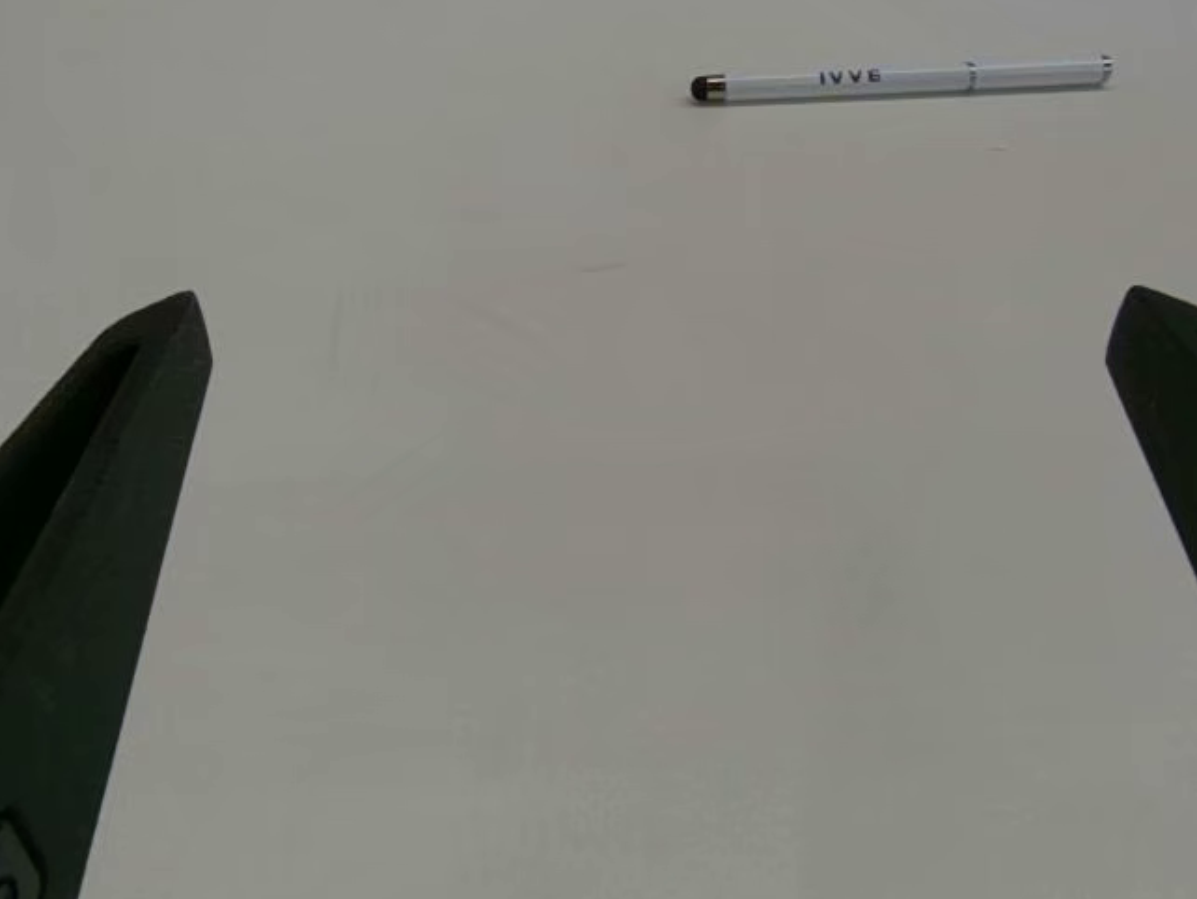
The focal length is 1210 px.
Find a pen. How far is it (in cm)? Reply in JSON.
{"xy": [1043, 75], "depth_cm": 40.5}
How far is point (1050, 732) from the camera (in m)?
0.22
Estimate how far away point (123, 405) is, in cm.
9.8
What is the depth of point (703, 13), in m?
0.46
